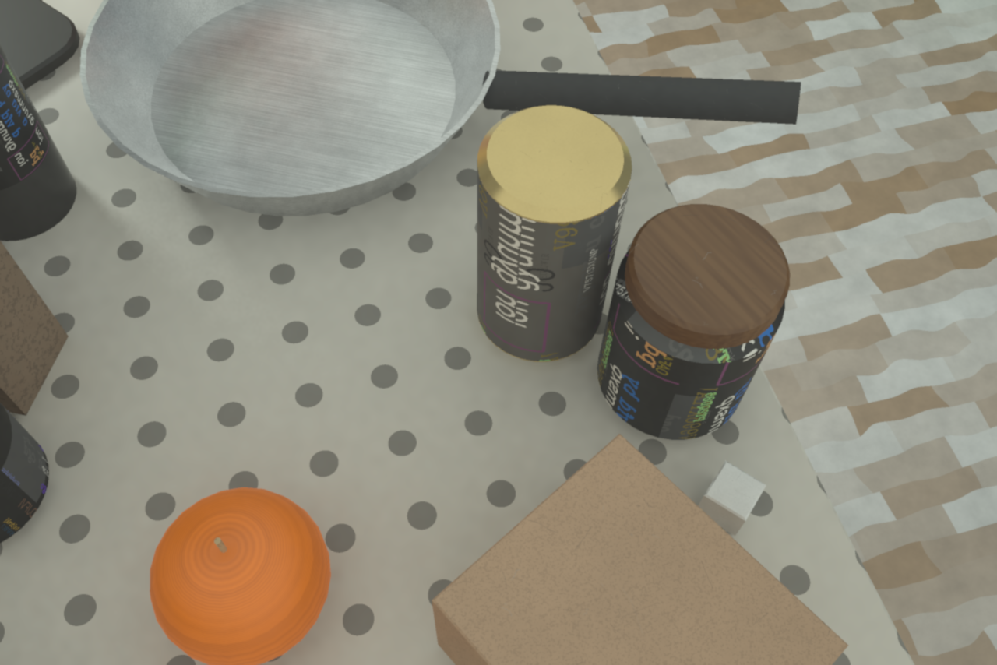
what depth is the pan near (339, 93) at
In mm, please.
That's 573 mm.
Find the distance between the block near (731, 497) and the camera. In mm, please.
I'd estimate 421 mm.
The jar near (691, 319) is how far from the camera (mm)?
The depth is 376 mm.
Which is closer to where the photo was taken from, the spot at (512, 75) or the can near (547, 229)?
The can near (547, 229), by the look of it.
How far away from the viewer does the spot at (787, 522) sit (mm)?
I'd estimate 437 mm.
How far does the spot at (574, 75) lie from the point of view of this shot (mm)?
Roughly 516 mm from the viewpoint.
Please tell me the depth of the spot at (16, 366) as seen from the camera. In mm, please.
Approximately 442 mm.
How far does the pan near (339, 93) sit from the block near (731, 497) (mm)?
roughly 337 mm
